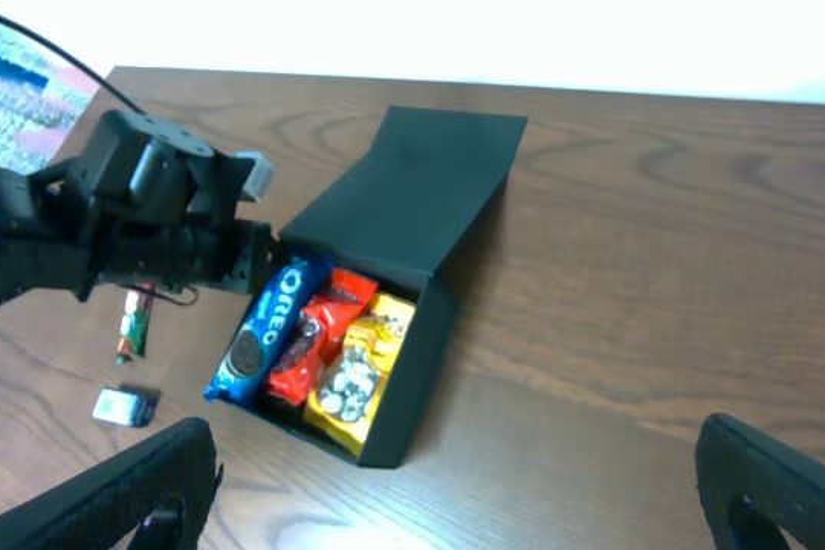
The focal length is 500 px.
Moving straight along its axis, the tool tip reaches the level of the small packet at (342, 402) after 312mm.
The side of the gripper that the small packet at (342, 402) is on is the left.
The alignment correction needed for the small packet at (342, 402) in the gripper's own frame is 105mm left and 243mm down.
